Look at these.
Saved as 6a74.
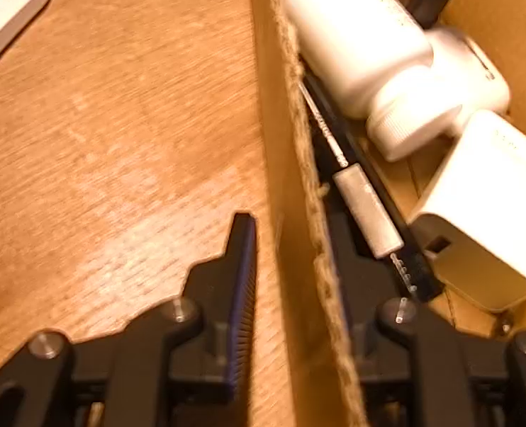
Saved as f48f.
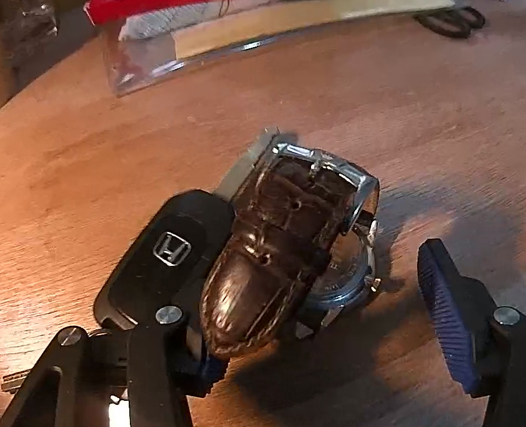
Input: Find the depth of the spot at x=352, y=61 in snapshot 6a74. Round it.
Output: Measured from the camera, the spot at x=352, y=61 in snapshot 6a74 is 14 centimetres away.
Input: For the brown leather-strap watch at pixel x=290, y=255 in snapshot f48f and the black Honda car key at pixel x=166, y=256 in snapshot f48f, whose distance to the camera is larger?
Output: Of the brown leather-strap watch at pixel x=290, y=255 in snapshot f48f and the black Honda car key at pixel x=166, y=256 in snapshot f48f, the one farther from the camera is the black Honda car key.
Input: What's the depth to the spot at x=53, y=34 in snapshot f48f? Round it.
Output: Looking through the camera, the spot at x=53, y=34 in snapshot f48f is about 25 centimetres away.
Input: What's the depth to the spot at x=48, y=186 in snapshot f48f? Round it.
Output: The scene depth at the spot at x=48, y=186 in snapshot f48f is 17 centimetres.
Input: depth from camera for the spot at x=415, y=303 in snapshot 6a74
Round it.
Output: The spot at x=415, y=303 in snapshot 6a74 appears at a camera distance of 8 centimetres.
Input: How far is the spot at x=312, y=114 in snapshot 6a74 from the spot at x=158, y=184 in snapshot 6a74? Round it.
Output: Taking depth into account, the spot at x=312, y=114 in snapshot 6a74 and the spot at x=158, y=184 in snapshot 6a74 are 6 centimetres apart.
